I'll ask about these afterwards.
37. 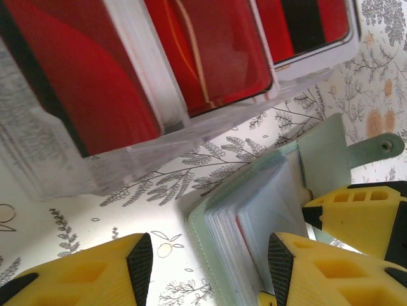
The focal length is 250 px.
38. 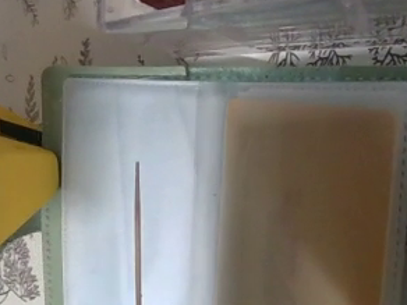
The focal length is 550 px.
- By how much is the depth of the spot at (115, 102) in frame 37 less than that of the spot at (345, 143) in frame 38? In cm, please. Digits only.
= 4
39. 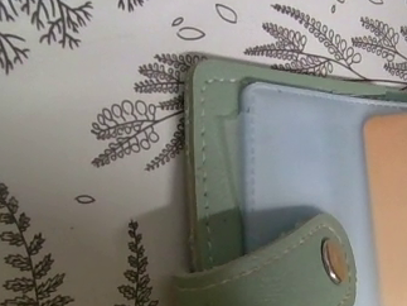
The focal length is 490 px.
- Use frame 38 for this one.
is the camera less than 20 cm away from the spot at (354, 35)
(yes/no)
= yes
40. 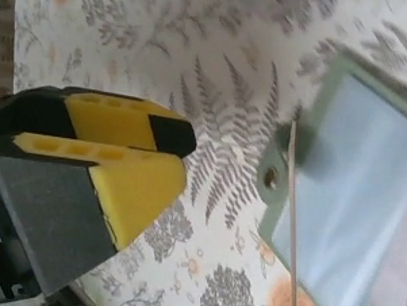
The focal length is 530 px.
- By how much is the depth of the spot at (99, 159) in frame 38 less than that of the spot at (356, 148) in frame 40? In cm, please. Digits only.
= 4
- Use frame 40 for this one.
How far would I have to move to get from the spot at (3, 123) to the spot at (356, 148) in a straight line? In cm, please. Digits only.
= 15
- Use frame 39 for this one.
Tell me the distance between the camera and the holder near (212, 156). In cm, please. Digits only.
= 10
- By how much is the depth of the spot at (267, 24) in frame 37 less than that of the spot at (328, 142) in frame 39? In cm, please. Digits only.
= 3
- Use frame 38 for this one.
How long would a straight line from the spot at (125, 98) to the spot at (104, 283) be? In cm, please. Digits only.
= 6
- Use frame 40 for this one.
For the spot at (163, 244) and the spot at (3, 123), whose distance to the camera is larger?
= spot at (163, 244)
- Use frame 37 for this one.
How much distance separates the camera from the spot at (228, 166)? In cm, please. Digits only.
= 15
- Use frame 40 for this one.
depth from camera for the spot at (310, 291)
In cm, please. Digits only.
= 25
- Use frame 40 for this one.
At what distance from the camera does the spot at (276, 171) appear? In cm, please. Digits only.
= 27
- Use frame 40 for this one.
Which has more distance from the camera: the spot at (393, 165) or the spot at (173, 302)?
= spot at (173, 302)
